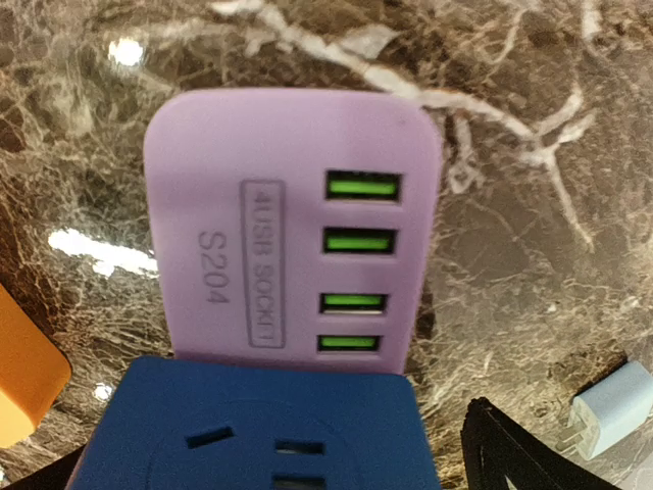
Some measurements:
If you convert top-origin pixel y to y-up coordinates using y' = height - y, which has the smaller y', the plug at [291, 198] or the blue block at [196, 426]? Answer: the blue block
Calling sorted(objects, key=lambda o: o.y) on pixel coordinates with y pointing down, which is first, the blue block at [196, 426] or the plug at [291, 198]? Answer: the plug
